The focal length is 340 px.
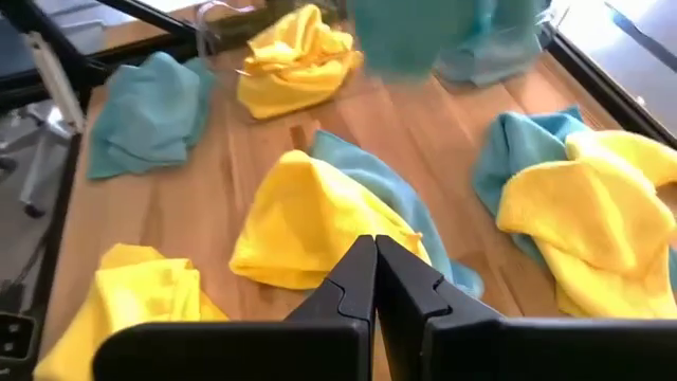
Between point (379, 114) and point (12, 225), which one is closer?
point (379, 114)

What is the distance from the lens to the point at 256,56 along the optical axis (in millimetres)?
448

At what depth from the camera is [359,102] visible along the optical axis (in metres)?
0.51

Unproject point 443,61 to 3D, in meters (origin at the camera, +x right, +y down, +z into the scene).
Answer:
(0.142, -0.186, 0.495)

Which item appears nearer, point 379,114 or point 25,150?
point 379,114

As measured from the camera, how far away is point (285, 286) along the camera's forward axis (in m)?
0.36

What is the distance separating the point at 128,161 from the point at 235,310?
272 millimetres

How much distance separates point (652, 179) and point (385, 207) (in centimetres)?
28.5

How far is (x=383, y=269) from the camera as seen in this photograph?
0.09 meters

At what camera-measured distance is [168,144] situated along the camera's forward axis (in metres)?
0.46

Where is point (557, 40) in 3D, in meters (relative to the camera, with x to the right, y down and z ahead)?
(0.315, -0.222, 0.505)

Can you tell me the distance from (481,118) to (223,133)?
366mm

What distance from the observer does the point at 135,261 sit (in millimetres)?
378

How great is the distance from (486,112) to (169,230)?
1.448ft

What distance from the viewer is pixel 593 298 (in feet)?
1.00

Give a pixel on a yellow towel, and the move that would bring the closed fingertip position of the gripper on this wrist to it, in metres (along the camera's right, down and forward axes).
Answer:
(308, 216), offset (-0.049, 0.008, 0.250)

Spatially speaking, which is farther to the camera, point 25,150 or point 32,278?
point 25,150

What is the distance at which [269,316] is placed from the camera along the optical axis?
0.36m
